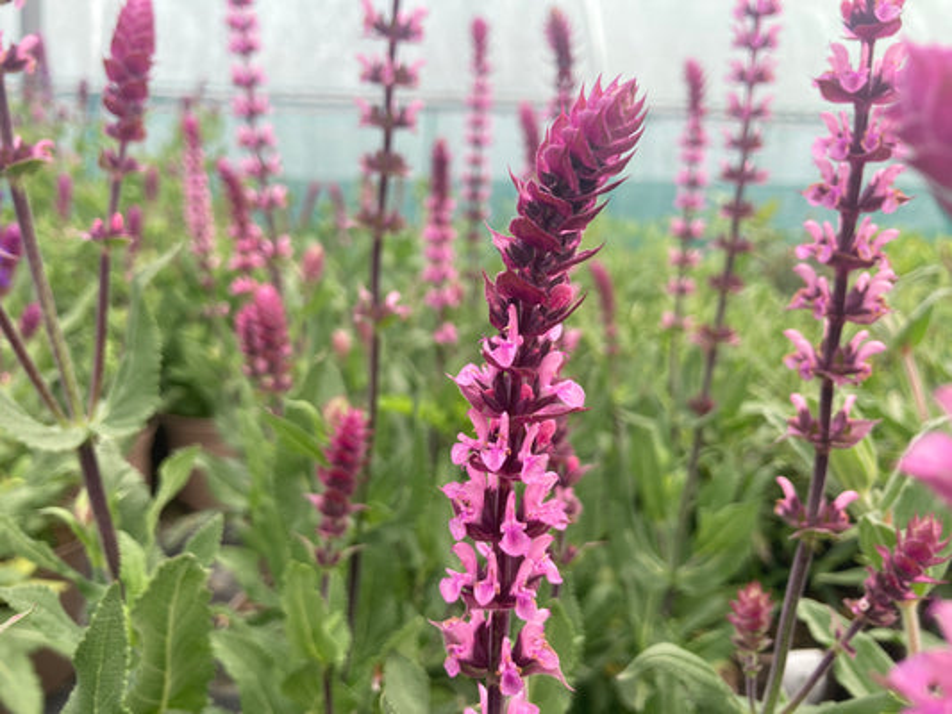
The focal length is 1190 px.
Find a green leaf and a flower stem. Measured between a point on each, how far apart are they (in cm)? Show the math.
Green leaf: pixel (134, 375), depth ≈ 47.2 cm
Flower stem: pixel (100, 506), depth ≈ 44.9 cm
Difference in the image plane ≈ 4.9 cm
Depth difference = 47.2 − 44.9 = 2.3 cm
Total distance = √(difference in the image plane² + depth difference²) = √(4.9² + 2.3²) = 5.4 cm
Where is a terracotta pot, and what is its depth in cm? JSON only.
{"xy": [204, 440], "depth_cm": 90.8}
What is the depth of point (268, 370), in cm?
62.5
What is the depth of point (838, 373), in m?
0.407
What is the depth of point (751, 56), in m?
0.654
